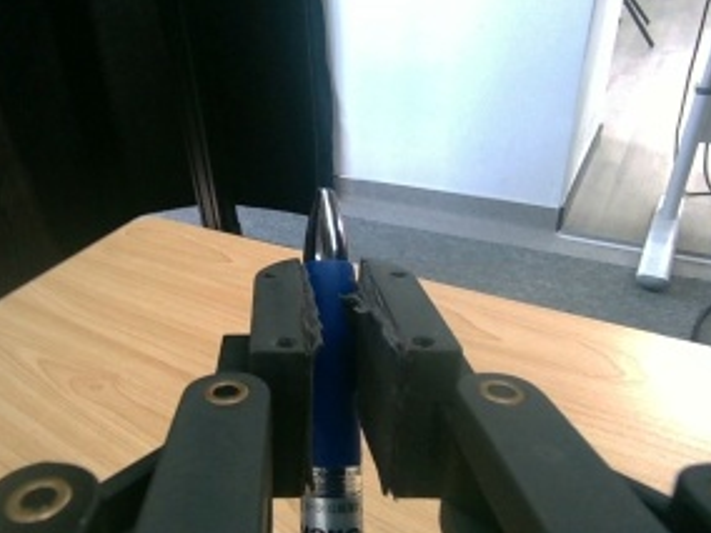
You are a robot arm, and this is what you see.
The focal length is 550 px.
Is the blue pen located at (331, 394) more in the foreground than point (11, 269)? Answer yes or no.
yes
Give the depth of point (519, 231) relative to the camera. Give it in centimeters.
174.3 cm
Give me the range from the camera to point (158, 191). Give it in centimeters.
146.3 cm
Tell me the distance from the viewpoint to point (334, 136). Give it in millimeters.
1894 mm
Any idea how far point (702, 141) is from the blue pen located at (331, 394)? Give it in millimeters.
1770 mm
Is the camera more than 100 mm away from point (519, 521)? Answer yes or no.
no
